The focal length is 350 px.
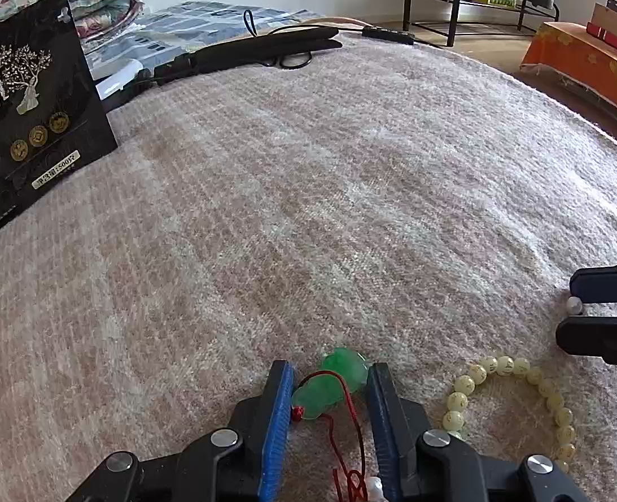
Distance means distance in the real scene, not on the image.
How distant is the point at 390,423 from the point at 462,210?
0.418 ft

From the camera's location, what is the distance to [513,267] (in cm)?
14.7

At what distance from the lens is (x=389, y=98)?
10.28 inches

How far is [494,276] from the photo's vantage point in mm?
144

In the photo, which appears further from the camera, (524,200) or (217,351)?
(524,200)

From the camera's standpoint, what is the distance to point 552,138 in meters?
0.226

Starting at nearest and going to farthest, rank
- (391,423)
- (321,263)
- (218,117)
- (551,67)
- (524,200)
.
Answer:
(391,423)
(321,263)
(524,200)
(218,117)
(551,67)

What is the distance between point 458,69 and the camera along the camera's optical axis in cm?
31.1

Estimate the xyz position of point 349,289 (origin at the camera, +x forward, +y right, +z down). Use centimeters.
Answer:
(14.4, 1.7, 1.6)

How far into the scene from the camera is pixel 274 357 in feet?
0.412

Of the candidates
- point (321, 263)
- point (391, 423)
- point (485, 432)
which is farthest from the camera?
point (321, 263)

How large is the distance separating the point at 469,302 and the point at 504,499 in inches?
3.62

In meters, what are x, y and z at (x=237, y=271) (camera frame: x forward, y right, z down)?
(0.154, -0.032, 0.009)

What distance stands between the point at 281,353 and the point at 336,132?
15.6 cm

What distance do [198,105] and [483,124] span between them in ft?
0.773

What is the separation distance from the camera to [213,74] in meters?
0.333

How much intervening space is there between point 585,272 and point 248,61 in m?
0.364

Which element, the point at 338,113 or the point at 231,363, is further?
the point at 338,113

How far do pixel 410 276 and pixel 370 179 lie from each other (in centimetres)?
6.9

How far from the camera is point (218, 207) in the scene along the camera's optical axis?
0.601 feet

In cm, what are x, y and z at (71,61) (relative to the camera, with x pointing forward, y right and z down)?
(19.0, -18.0, -14.8)

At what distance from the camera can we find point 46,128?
0.199 meters

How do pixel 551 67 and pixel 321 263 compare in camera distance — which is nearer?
pixel 321 263
